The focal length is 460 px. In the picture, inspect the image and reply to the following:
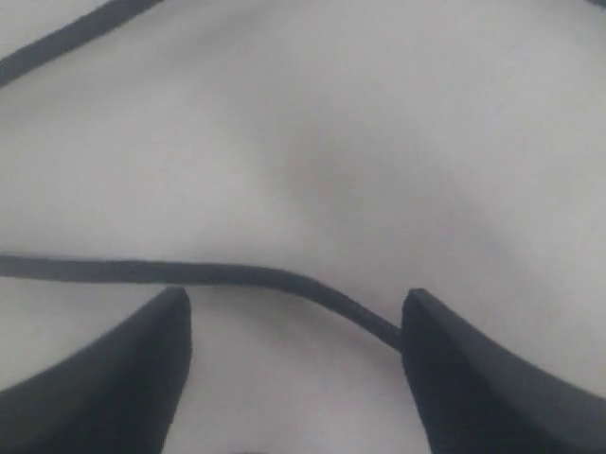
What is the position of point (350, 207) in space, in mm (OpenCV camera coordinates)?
(16, 0, 151)

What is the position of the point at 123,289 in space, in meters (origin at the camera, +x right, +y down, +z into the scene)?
(-0.056, 0.026, 0.147)

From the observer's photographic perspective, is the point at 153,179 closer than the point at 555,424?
No

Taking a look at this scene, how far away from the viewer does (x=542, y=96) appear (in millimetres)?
154

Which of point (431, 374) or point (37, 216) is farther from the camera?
point (37, 216)

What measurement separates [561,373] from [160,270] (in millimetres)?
133

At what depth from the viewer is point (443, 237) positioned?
152 mm

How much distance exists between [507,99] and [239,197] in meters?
0.093

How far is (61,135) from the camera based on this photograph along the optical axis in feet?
0.482

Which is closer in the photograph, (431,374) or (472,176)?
(431,374)

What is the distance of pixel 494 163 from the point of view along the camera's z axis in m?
0.153

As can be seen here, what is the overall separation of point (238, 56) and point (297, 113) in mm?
26

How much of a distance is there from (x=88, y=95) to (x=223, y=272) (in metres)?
0.070

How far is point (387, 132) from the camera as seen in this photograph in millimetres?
152

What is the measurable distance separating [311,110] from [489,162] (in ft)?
0.199

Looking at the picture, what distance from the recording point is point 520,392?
0.071m

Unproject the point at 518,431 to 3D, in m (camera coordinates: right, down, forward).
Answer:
(0.030, 0.031, 0.065)

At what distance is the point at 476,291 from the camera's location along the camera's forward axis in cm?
15.2

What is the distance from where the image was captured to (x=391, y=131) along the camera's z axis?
152 millimetres

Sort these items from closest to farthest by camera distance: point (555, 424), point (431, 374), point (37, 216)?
point (555, 424)
point (431, 374)
point (37, 216)

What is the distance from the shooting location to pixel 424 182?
0.499ft

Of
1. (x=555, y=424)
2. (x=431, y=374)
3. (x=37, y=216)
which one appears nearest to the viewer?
(x=555, y=424)

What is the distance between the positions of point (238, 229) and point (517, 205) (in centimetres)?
9.1
